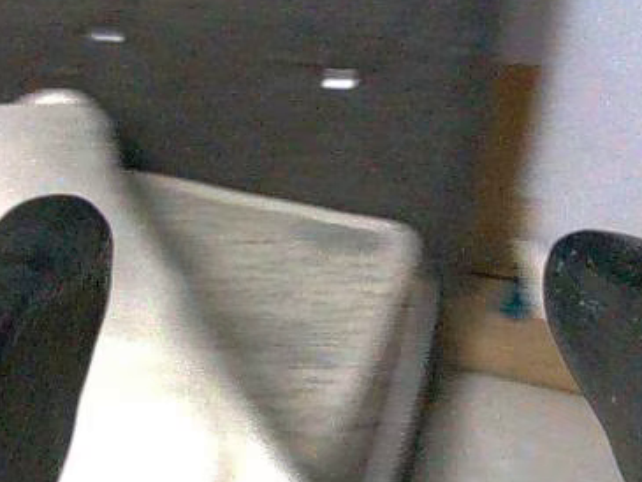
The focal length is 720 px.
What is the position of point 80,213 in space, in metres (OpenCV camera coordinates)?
(-0.033, -0.004, 0.098)

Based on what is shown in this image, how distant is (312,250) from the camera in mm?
710

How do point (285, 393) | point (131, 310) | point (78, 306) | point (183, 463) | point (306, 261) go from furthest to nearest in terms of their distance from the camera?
1. point (306, 261)
2. point (285, 393)
3. point (131, 310)
4. point (183, 463)
5. point (78, 306)

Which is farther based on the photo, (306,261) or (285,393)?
(306,261)

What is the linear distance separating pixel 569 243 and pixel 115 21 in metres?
0.715

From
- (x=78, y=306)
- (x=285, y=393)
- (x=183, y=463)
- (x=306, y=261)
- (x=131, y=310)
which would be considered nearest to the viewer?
(x=78, y=306)

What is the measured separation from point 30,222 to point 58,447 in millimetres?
28

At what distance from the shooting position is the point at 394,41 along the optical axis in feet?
2.116

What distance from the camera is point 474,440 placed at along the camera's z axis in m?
1.010

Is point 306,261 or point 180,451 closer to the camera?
point 180,451

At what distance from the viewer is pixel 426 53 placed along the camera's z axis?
2.107 feet

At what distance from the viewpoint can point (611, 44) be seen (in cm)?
98.8

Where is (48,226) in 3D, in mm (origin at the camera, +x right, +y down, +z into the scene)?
(-35, -2, 90)

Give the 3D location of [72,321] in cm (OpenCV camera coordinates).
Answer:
(-3.0, 1.0, 8.6)

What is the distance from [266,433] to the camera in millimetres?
378

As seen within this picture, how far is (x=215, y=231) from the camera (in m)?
0.734

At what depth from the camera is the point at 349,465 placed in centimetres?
54.2

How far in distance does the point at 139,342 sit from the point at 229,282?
0.274 metres

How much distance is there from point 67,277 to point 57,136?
1.884 ft

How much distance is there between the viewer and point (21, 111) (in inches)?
25.36

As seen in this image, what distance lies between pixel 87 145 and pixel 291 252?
21.8 centimetres

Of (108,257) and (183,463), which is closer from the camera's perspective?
(108,257)

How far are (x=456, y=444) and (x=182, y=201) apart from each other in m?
0.517
